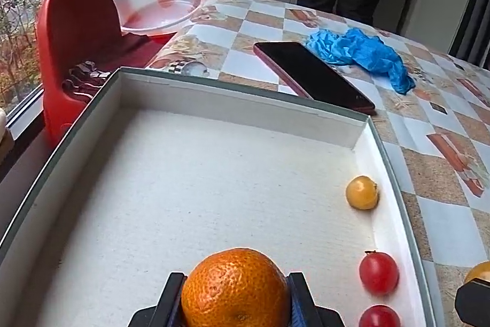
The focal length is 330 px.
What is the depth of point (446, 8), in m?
1.166
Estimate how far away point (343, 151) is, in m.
0.264
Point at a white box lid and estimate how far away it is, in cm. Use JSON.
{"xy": [241, 94], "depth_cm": 25.0}
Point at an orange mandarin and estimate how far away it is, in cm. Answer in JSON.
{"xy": [235, 303], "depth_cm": 9.3}
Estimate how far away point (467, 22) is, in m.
1.172
